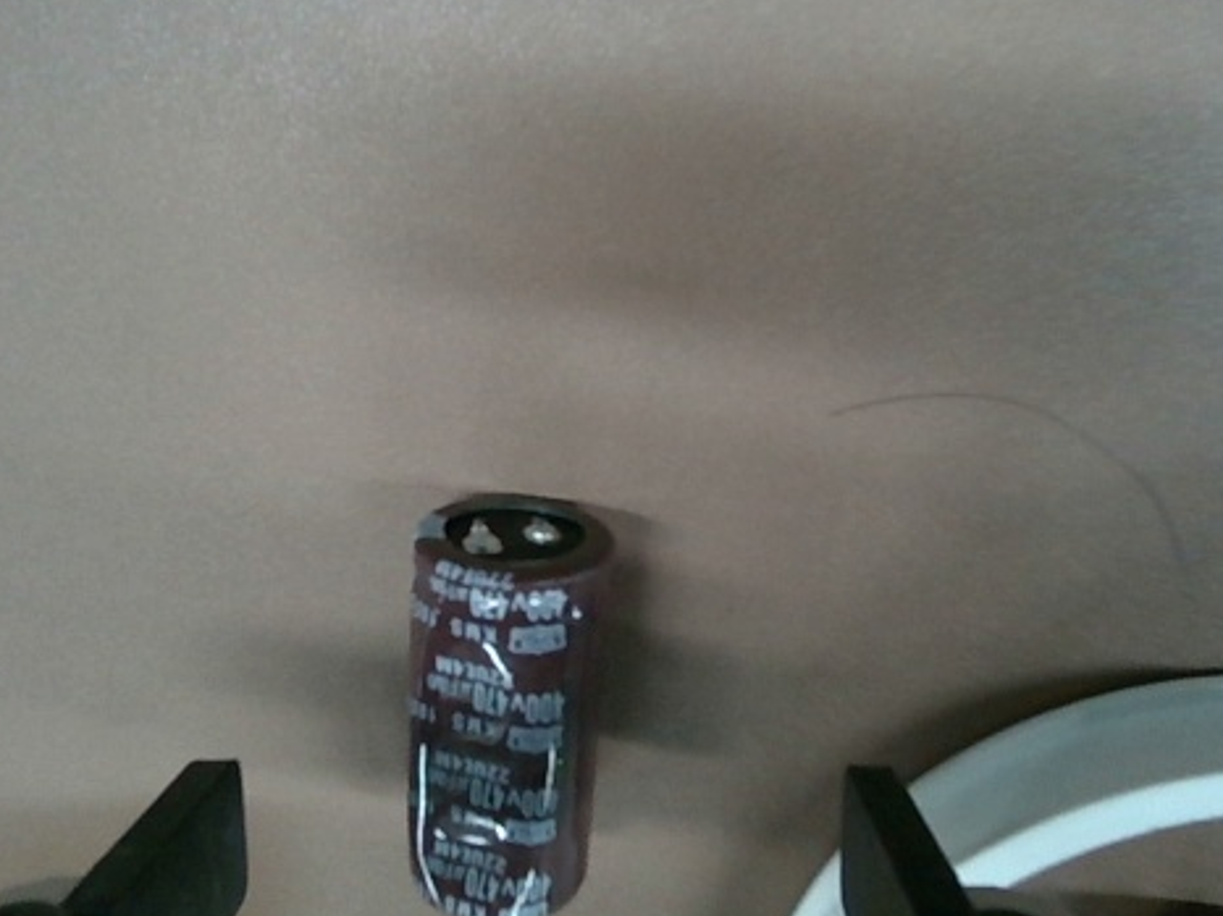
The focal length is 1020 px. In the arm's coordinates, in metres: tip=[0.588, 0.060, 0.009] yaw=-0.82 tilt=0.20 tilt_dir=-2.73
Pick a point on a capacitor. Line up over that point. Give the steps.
Capacitor: at (513, 568)
Spot straight below the gripper: (543, 820)
Gap right in the image ≈ -0.001 m
Gap up in the image ≈ 0.047 m
Image right, in the arm's axes = (cos(yaw), sin(yaw)) = (cos(-0.82), sin(-0.82)) = (0.682, -0.731)
Image up, in the arm's axes = (-sin(yaw), cos(yaw)) = (0.731, 0.682)
Move = gap right × image right + gap up × image up = -0.001 × (0.682, -0.731) + 0.047 × (0.731, 0.682) = (0.034, 0.033) m
Target = tip + move = (0.588, 0.060) + (0.034, 0.033) = (0.622, 0.093) m
Distance to move = √(0.034² + 0.033²) = 0.047 m
Lined up before moving (within 0.02 m)? 0.047 ≥ 0.02, so no
